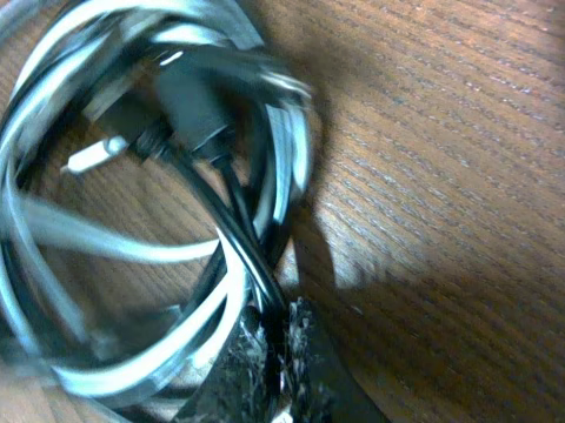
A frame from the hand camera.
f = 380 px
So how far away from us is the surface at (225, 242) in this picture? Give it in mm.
97 millimetres

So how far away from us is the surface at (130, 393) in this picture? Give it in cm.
10.9 centimetres

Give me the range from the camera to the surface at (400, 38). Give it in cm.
9.7 centimetres

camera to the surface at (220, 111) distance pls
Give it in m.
0.095 metres

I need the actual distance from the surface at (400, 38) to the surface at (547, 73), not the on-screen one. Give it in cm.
3.4 centimetres

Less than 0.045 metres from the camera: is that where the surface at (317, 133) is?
no

